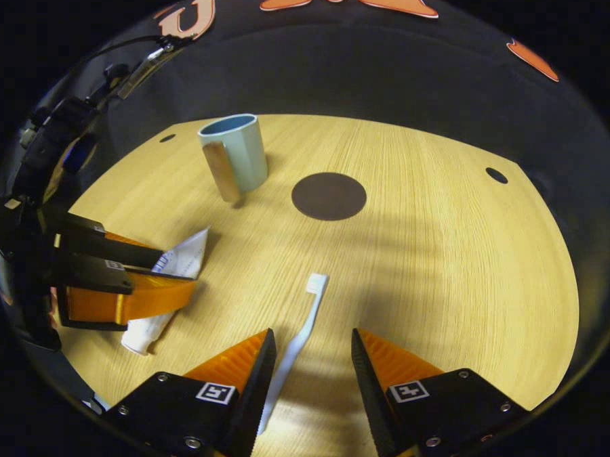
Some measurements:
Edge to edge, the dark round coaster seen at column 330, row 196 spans 9 centimetres.
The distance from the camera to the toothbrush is 19 centimetres.
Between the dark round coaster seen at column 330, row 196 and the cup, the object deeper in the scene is the dark round coaster.
